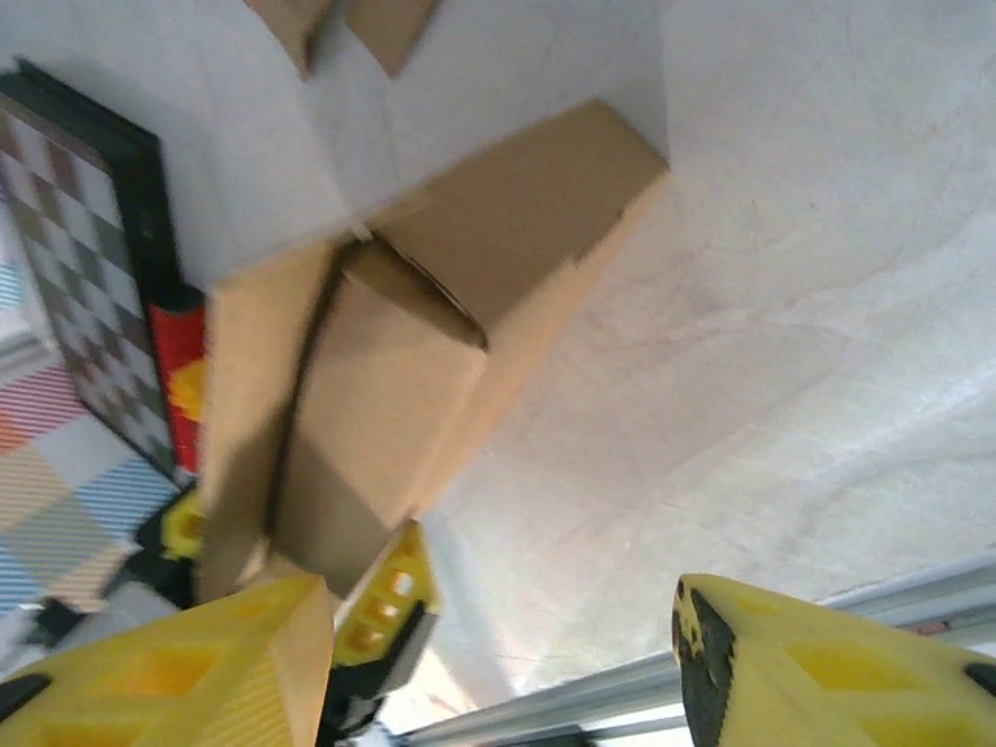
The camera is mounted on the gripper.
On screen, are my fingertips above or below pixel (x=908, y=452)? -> Below.
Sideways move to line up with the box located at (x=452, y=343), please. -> Left by 1.1cm.
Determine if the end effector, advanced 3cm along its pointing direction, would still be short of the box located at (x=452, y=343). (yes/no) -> Yes.
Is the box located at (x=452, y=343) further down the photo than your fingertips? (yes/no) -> No.
